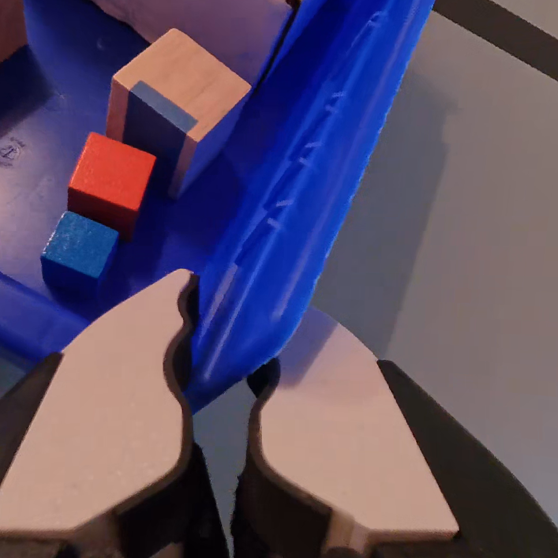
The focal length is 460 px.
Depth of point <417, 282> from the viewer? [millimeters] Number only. 238
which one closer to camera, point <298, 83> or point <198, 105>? point <198, 105>
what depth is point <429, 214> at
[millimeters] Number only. 260
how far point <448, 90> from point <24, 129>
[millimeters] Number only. 248
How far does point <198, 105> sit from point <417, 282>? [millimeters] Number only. 134
